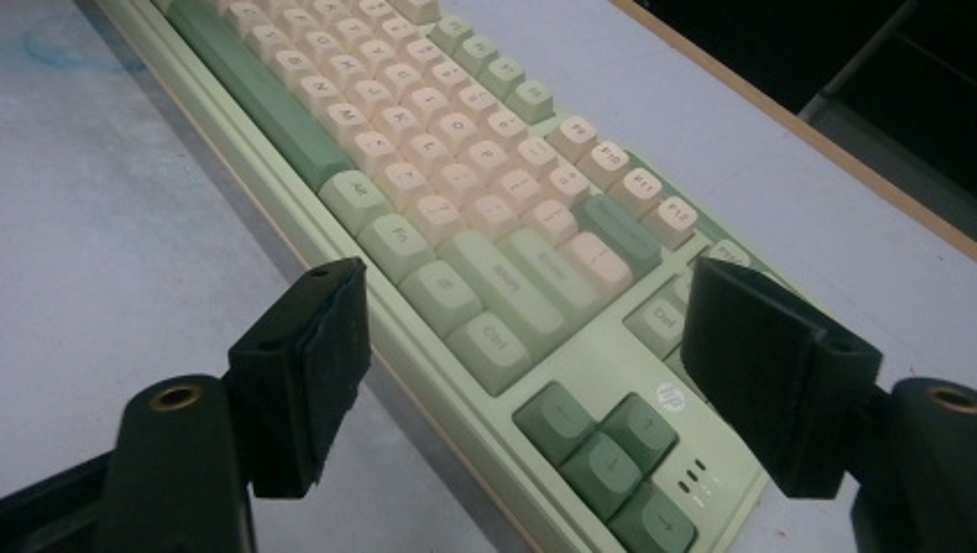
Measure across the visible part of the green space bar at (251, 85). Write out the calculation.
True size ~ 1.7 cm
Endpoints: (235, 100), (268, 72)
Apparent size = sqrt((268 - 235)**2 + (100 - 72)**2) = 43 px
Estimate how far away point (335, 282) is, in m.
0.089
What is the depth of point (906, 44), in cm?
122.5
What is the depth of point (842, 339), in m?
0.071
